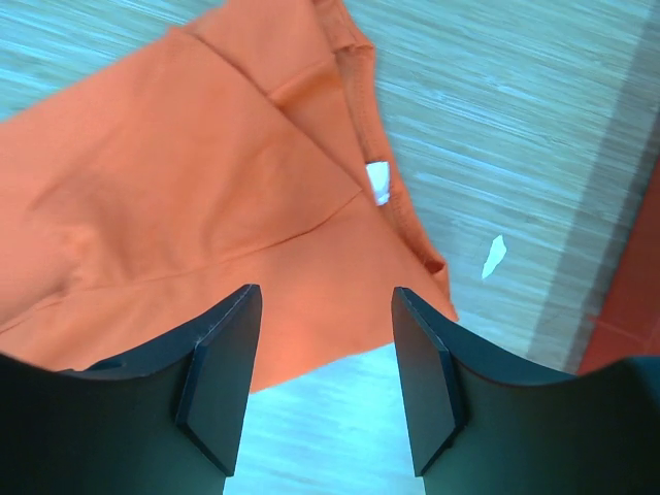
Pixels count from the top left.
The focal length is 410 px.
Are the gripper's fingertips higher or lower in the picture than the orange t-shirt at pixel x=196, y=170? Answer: Lower.
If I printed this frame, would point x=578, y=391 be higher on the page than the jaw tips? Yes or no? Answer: No.
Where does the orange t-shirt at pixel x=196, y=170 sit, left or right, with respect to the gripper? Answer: Left.
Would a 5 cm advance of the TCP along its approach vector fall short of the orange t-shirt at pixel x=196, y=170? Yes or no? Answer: Yes.
